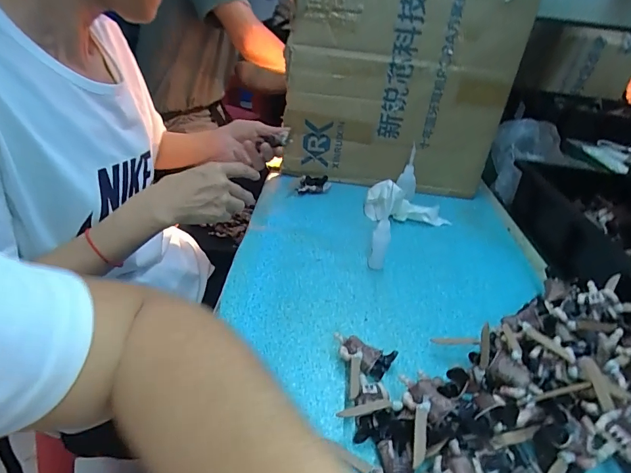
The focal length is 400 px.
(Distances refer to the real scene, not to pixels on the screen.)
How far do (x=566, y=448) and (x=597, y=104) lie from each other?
133.6 cm

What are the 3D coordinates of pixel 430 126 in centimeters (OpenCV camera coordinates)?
(19.1, -18.2, 66.4)

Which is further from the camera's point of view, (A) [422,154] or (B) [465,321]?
(A) [422,154]

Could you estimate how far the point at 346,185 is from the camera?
0.735 m

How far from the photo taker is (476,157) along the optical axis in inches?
26.47

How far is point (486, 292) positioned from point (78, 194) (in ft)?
1.624

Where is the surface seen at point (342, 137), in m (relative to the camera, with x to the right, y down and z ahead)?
(0.048, -0.173, 0.704)

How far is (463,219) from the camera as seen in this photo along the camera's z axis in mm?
679

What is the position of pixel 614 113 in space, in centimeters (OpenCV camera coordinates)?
(96.0, -39.3, 128.8)

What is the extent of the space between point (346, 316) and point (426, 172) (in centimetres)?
36.3

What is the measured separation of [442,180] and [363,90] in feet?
0.684

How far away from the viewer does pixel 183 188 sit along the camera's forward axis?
45.3 centimetres

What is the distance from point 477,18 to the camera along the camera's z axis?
0.574m

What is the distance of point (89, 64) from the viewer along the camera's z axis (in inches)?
22.08

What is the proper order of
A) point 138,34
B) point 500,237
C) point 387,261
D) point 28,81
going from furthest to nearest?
point 138,34 → point 500,237 → point 387,261 → point 28,81

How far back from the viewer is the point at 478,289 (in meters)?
0.514

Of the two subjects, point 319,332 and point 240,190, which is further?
point 240,190

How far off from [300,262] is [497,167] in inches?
18.20

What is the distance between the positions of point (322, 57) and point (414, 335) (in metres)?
0.438

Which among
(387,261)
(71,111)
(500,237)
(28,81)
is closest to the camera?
(28,81)

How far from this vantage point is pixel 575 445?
29.6cm

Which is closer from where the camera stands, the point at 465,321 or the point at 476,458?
the point at 476,458

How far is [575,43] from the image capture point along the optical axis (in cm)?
129.1
